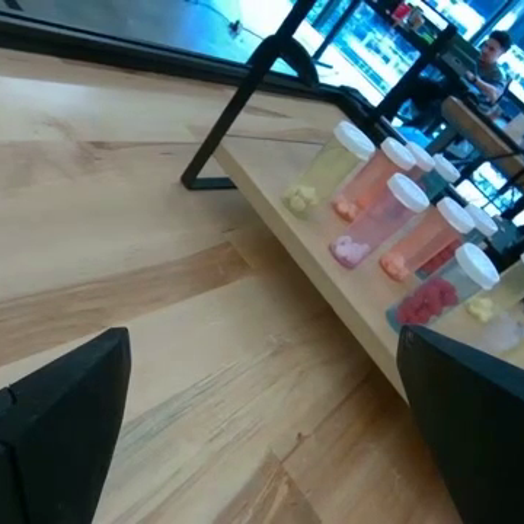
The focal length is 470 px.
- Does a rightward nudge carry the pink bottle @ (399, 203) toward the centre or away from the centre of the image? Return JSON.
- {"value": "away from the centre"}
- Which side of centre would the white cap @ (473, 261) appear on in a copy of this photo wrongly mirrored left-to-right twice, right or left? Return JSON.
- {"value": "right"}
